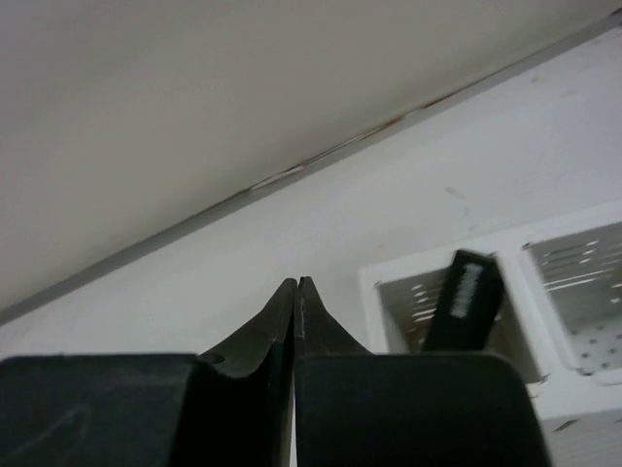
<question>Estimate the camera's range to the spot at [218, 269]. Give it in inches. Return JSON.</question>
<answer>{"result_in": 19.3}</answer>
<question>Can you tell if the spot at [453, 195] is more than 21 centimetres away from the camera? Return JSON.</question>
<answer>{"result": true}</answer>
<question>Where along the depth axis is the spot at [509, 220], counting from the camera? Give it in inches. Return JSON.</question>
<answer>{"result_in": 14.7}</answer>
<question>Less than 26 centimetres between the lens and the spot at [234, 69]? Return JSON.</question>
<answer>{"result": false}</answer>
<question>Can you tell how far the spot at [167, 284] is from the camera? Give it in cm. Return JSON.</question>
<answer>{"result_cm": 51.2}</answer>
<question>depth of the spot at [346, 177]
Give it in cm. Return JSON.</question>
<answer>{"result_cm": 48.6}</answer>
